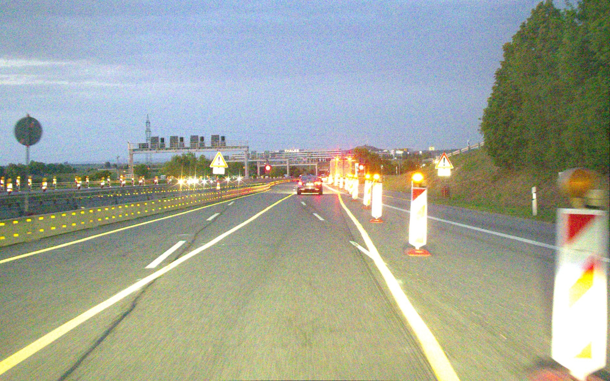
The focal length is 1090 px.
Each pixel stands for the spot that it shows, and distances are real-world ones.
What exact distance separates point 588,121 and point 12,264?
34.7 m

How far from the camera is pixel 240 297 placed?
13183 millimetres

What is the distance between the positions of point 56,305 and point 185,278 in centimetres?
330

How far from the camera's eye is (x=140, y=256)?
1963 cm

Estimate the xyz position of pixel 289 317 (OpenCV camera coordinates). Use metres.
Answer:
(-0.14, 1.36, 11.35)

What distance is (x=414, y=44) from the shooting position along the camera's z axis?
2006 centimetres

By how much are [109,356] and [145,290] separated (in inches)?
199

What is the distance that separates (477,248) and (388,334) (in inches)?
473

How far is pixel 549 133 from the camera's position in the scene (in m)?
56.2

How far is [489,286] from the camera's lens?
1456 cm

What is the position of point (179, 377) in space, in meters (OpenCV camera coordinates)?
(-0.91, 1.40, 8.02)

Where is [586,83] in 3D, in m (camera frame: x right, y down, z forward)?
(13.22, -4.80, 50.67)

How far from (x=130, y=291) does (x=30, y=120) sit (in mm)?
15668

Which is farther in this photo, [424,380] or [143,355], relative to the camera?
[143,355]

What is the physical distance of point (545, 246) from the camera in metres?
22.9

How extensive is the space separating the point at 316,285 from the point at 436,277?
6.72 ft

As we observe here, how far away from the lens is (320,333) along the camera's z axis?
1029 cm

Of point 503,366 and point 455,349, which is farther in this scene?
point 455,349

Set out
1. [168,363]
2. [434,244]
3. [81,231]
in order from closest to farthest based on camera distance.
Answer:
[168,363] < [434,244] < [81,231]

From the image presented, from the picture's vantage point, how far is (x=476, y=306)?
12393mm

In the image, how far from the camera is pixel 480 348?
31.1ft

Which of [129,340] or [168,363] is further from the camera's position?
[129,340]

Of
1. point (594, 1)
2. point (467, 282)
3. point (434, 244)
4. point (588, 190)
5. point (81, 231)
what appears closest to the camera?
point (467, 282)
